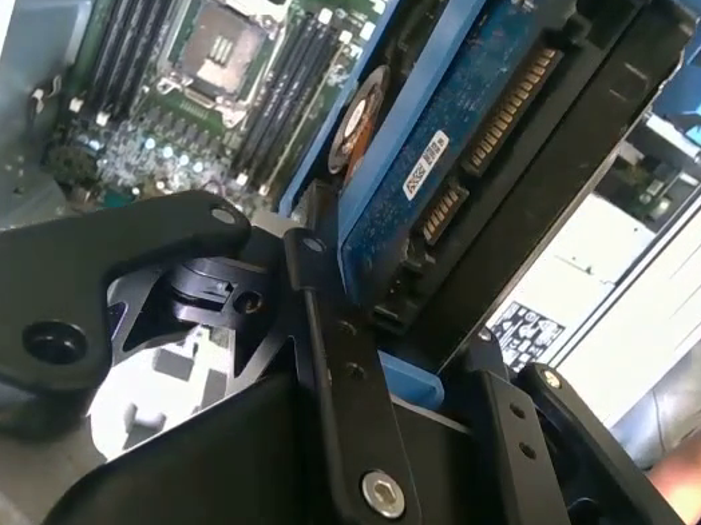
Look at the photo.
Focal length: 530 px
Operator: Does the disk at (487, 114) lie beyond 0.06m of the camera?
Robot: Yes.
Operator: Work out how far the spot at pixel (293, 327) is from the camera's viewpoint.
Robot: 0.095m.
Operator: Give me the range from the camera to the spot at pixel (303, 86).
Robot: 0.426m.
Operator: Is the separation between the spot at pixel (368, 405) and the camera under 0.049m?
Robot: No.
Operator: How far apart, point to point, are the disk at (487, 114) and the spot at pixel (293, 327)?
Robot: 0.053m.
